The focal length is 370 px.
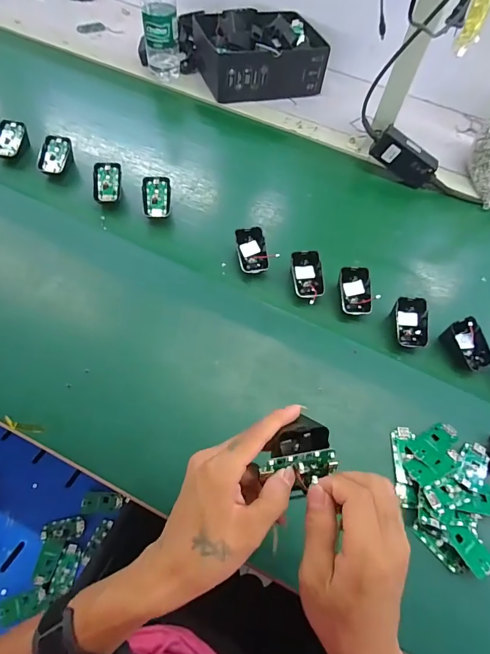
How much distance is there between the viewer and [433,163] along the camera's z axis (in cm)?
66.6

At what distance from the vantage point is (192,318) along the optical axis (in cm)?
52.4

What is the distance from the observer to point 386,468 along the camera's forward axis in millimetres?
440

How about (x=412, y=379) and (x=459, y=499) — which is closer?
(x=459, y=499)

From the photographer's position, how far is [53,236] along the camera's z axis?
1.915 ft

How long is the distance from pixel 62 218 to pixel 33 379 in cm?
27.9

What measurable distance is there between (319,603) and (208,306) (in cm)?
37.0

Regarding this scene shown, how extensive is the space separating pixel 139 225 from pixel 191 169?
0.163 m

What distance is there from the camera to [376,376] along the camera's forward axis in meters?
0.496

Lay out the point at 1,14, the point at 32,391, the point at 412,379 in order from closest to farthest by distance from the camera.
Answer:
the point at 32,391 → the point at 412,379 → the point at 1,14

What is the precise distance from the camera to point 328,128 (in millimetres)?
766

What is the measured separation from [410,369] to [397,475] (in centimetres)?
14.6

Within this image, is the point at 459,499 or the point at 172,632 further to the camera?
the point at 172,632

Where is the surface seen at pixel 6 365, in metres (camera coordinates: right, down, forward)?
(-0.301, 0.049, 0.470)

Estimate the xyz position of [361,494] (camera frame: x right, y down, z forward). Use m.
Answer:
(0.080, 0.115, 0.257)

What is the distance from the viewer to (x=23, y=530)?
582 millimetres

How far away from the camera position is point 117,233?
1.957ft

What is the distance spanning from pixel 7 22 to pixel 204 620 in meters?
1.323

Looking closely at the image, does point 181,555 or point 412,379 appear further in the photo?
point 412,379

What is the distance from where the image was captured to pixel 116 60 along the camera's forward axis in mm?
846

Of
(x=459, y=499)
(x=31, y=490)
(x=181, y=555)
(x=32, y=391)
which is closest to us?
(x=181, y=555)

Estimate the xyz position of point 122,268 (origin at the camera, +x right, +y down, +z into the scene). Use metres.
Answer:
(-0.182, -0.086, 0.552)

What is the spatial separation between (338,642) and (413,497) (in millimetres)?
218
